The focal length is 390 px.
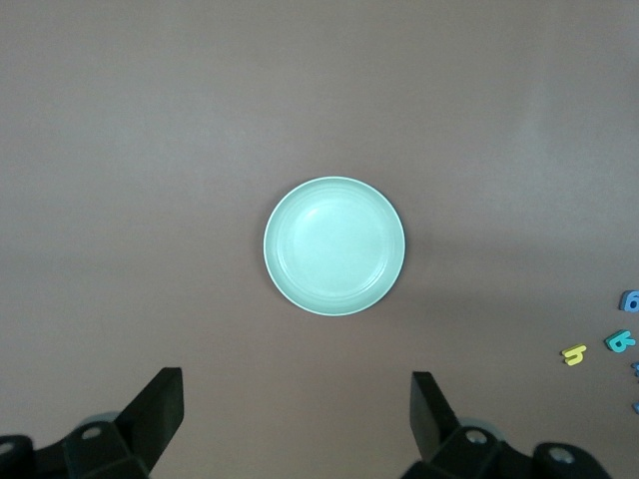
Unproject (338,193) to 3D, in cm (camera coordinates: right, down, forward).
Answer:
(2.3, -7.2, 55.4)

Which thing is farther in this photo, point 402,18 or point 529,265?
point 529,265

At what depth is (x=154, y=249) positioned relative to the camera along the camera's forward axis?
57.6 centimetres

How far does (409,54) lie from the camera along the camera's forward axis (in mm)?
536

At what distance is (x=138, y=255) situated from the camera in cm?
57.8

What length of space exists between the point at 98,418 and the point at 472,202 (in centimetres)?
67.0

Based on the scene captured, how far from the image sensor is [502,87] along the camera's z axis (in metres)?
0.541

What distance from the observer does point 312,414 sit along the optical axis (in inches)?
24.01

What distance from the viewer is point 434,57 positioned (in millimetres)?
536

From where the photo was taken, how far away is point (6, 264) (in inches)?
22.87

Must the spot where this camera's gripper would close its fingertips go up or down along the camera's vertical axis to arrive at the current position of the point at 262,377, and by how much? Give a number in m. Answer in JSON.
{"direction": "down", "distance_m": 0.147}

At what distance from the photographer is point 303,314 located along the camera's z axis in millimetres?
588

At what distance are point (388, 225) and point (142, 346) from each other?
1.382ft

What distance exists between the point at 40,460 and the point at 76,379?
0.617m

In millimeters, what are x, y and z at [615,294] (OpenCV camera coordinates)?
(443, 77, 580)

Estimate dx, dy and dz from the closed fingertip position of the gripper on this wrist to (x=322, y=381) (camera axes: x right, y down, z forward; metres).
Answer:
(0.011, 0.153, 0.438)

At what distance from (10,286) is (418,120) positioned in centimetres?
66.0

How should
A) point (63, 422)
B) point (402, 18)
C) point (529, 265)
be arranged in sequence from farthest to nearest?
point (63, 422)
point (529, 265)
point (402, 18)

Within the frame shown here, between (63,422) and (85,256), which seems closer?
(85,256)

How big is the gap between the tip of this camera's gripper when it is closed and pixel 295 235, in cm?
41.0

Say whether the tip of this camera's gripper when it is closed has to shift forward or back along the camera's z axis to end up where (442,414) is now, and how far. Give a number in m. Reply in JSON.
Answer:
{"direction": "back", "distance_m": 0.047}

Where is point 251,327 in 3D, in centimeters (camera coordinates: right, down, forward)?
(-10.9, 12.9, 59.1)

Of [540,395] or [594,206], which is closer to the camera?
[594,206]

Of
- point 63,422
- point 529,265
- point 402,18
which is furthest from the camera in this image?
point 63,422

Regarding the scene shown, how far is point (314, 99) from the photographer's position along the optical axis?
54.5 centimetres

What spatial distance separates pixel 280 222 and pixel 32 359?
17.73 inches

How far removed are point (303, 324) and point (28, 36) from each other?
0.563 m
